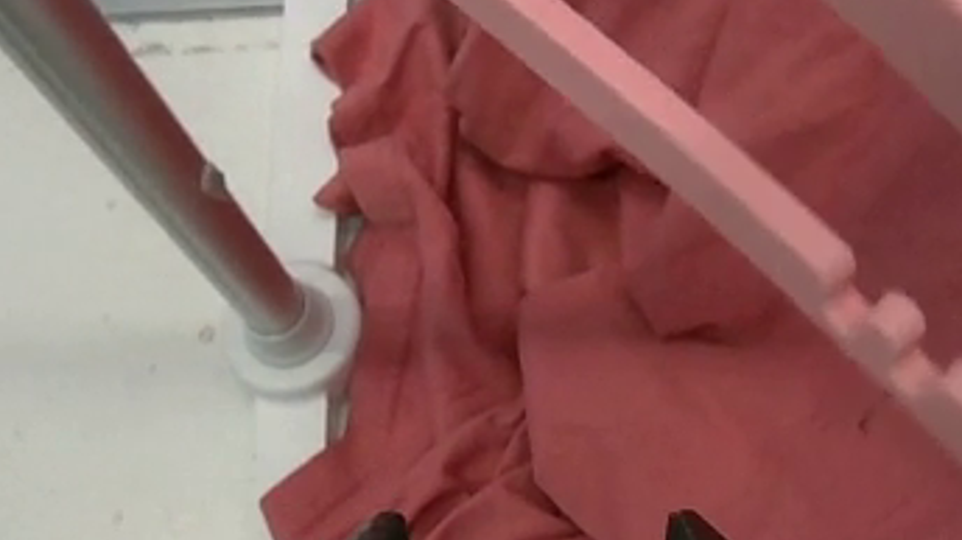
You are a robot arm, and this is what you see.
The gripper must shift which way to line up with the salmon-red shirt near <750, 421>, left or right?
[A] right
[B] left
A
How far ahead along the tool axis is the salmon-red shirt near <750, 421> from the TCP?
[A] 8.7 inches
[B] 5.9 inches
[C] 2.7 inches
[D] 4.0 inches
B
